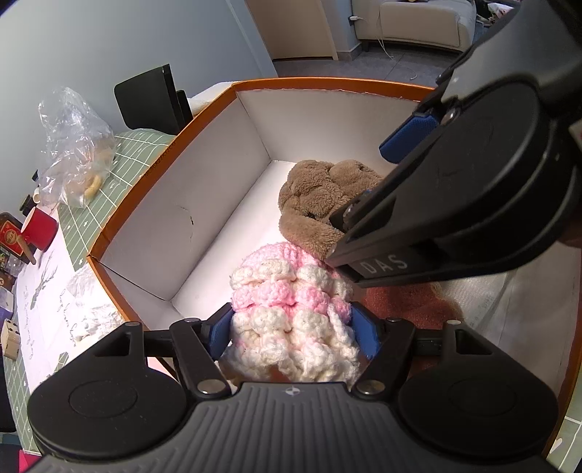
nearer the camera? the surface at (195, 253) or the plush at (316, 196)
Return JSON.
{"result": "plush at (316, 196)"}

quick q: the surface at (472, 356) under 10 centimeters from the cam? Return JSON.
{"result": true}

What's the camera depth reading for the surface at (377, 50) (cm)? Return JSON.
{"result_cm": 187}

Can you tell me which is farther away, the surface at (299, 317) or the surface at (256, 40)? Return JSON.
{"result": "surface at (256, 40)"}

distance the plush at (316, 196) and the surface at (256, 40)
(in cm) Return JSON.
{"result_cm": 137}

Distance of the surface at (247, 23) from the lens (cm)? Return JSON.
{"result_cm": 100}

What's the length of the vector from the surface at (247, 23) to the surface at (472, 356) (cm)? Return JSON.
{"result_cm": 148}

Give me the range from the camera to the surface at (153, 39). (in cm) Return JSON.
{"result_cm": 72}

